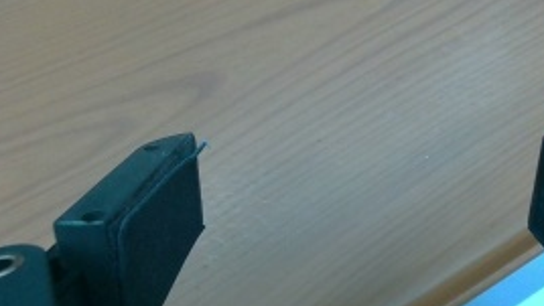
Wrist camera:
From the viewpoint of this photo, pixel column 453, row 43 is 17.4 centimetres away.
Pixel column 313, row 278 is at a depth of 14.4 centimetres.
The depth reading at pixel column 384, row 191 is 15.2 centimetres.
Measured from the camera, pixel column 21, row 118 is 20.1 centimetres away.
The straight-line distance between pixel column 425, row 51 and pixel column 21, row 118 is 17.4 centimetres.
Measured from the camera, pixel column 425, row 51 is 17.5 centimetres away.
